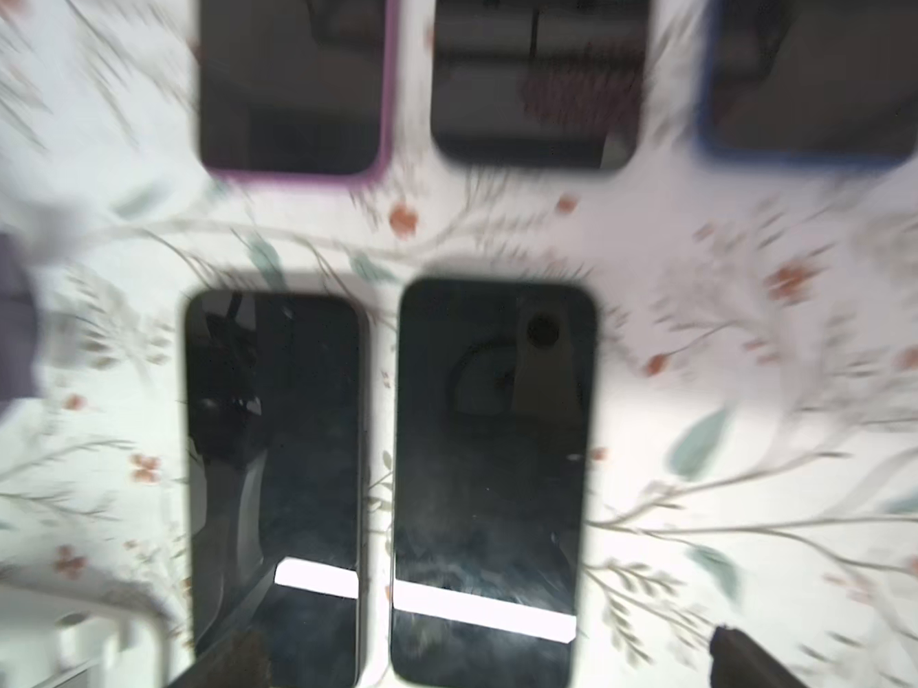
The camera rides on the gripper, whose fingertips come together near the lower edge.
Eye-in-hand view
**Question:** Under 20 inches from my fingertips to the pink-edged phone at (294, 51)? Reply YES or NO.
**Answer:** YES.

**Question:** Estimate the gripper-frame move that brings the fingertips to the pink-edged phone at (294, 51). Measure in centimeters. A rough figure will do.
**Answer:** Left 6 centimeters, up 11 centimeters and forward 13 centimeters.

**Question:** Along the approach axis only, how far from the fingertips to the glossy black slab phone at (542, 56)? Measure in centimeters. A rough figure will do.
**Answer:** Approx. 12 centimeters.

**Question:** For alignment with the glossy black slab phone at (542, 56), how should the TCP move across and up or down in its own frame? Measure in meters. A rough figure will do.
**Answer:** Right 0.02 meters and up 0.11 meters.

